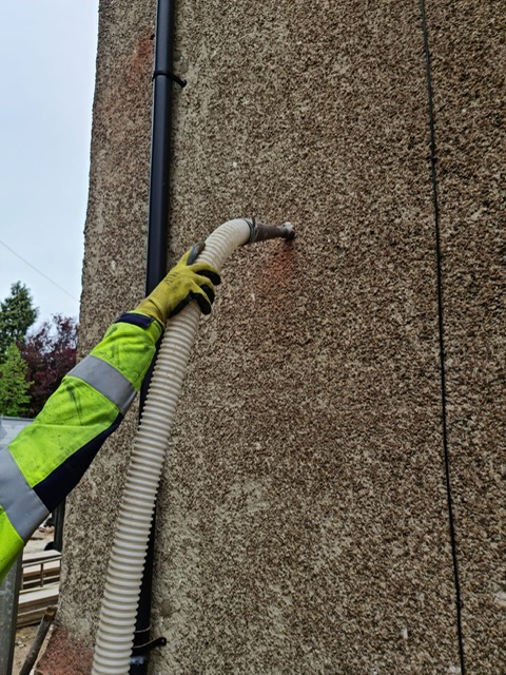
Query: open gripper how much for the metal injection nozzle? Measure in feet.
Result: I'd estimate 0.1 feet.
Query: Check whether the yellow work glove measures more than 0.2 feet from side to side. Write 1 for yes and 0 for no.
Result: 1
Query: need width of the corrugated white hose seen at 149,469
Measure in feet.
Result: That'd be about 0.2 feet.
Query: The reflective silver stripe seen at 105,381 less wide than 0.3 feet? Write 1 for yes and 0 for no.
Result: 1
